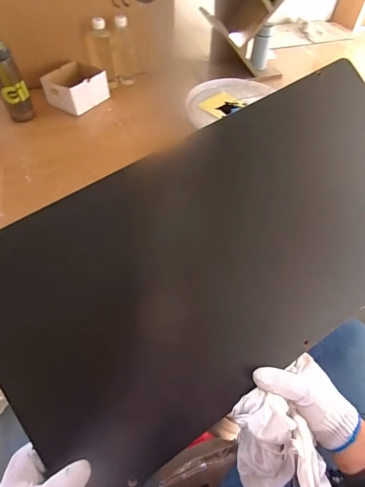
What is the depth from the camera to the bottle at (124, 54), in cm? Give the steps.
Opposite edges: (119, 14), (127, 85)
Physical size parallel to the image plane ≈ 23.5 cm
Apparent size = sqrt((127 - 119)^2 + (85 - 14)^2) = 71 px
Focal length ≈ 290 px
Distance from the camera = focal length * physical size / apparent size = 290 * 23.5 / 71 = 96.0 cm
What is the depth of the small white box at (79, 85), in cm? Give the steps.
Opposite edges: (48, 103), (105, 73)
Physical size parallel to the image plane ≈ 20.1 cm
Apparent size = sqrt((105 - 48)^2 + (103 - 73)^2) = 64 px
Distance from the camera = focal length * physical size / apparent size = 290 * 20.1 / 64 = 91.1 cm
